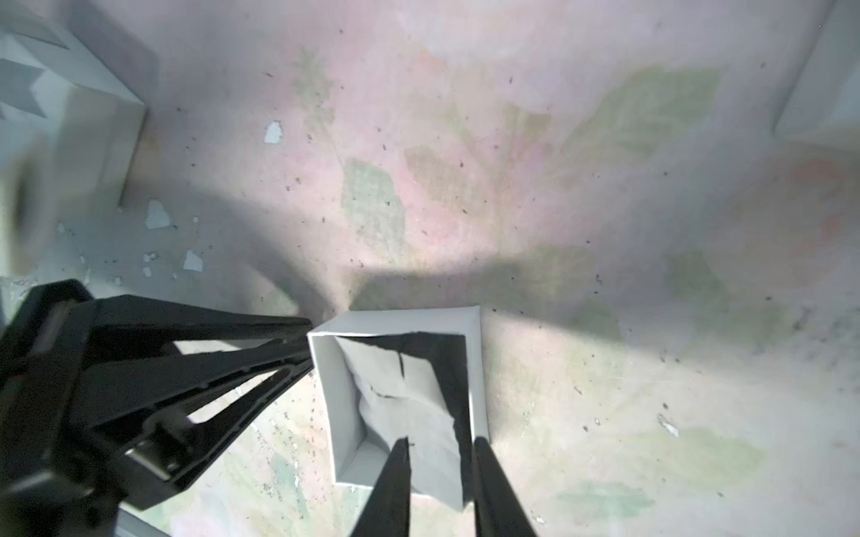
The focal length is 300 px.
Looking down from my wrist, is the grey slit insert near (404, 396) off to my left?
Yes
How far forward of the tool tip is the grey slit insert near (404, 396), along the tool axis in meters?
Roughly 0.031 meters
